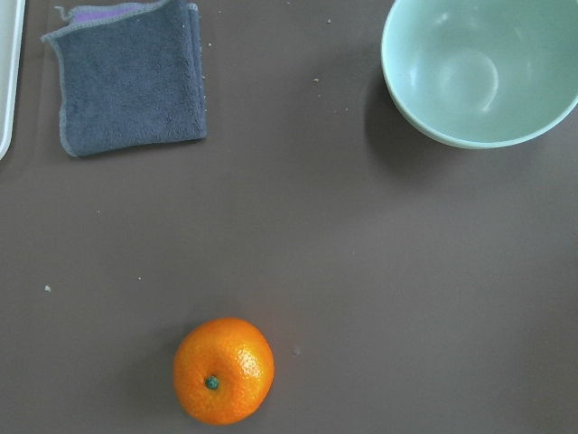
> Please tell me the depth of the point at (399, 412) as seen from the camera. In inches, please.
12.4 in
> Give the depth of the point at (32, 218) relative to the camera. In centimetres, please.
36.6 cm
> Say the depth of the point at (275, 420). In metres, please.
0.325 m
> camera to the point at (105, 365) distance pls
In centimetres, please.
34.6 cm
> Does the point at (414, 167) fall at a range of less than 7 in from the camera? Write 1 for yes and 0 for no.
0
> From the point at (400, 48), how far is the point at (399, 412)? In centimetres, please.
26.9 cm
